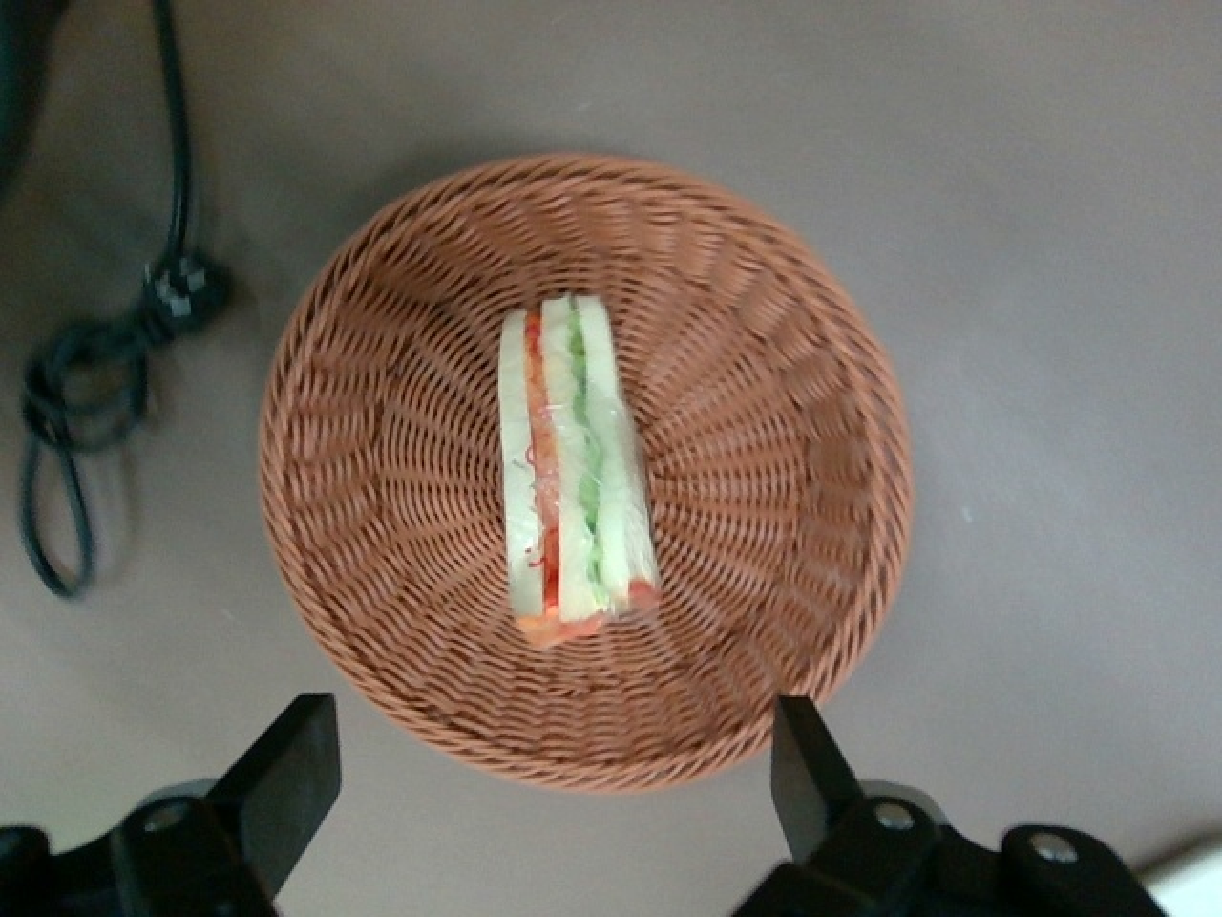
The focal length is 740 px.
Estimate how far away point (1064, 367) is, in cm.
34.0
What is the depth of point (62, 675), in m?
0.45
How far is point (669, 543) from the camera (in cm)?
36.4
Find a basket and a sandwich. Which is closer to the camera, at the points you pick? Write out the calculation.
Basket: pixel (781, 383), depth ≈ 34.8 cm
Sandwich: pixel (573, 469), depth ≈ 28.4 cm
Comparison: 28.4 < 34.8
Answer: sandwich
